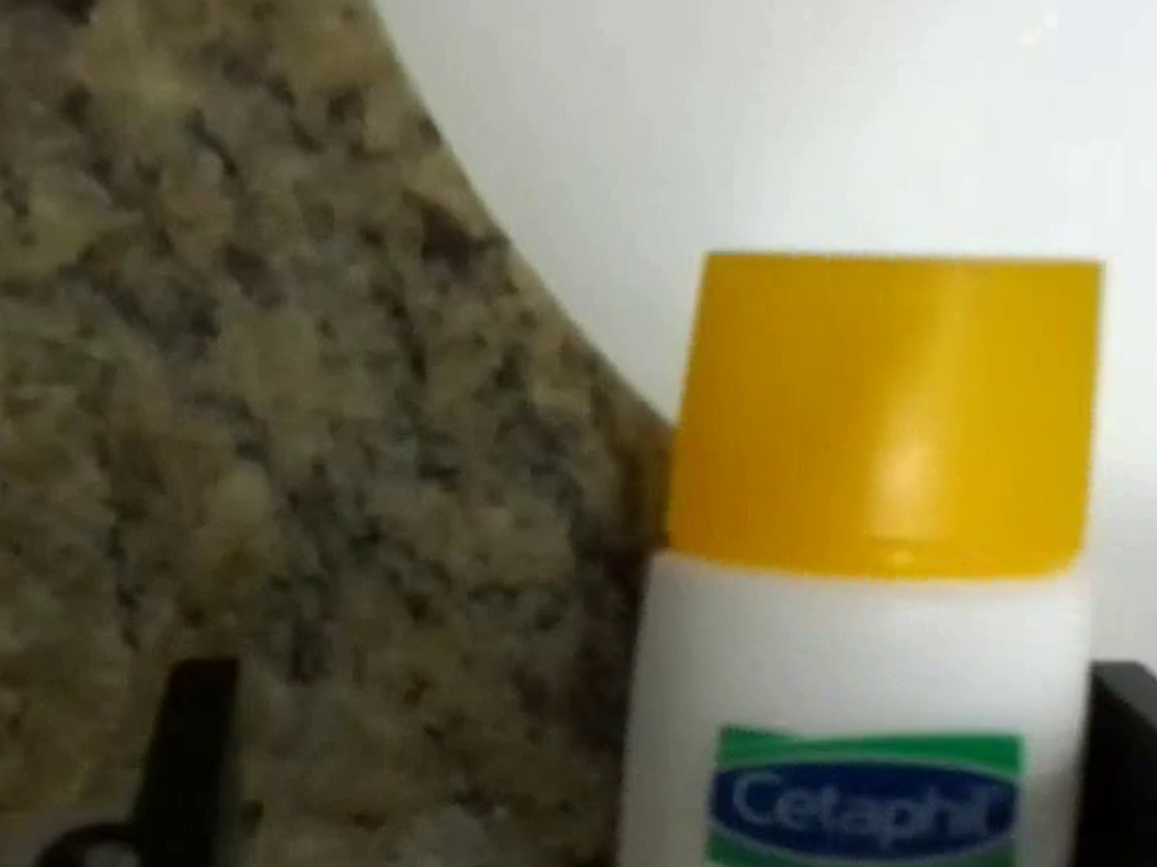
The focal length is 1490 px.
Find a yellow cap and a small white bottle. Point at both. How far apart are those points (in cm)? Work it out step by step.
Yellow cap: at (894, 371), depth: about 13.2 cm
Small white bottle: at (858, 685), depth: about 13.7 cm
Offset in the image plane: about 2.8 cm
Depth offset = 13.7 - 13.2 = 0.5 cm
Distance = sqrt(offset in the image plane^2 + depth offset^2) = sqrt(2.8^2 + 0.5^2) = 2.8 cm
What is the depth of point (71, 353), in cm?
16.4
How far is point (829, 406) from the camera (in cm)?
13.4
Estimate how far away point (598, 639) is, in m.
0.166
